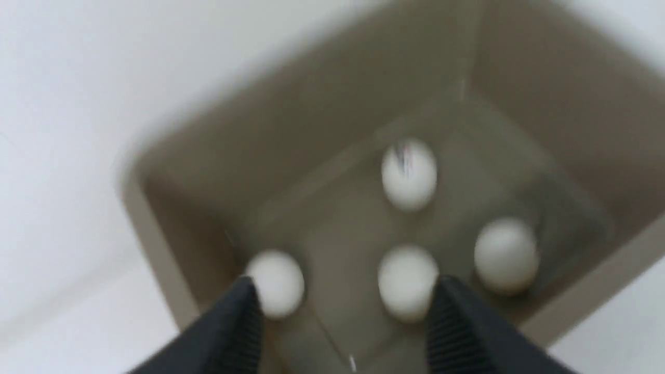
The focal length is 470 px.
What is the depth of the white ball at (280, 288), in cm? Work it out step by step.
Actual size ≈ 4.5 cm
Edge pixels: (264, 251), (291, 313)
Size in the image = sqrt((291 - 264)^2 + (313 - 251)^2) = 68 px
Depth = focal length * actual size / size in the image = 470 * 4.5 / 68 = 31.1 cm
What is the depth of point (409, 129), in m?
0.377
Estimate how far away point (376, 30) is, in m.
0.302
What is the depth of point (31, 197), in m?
0.280
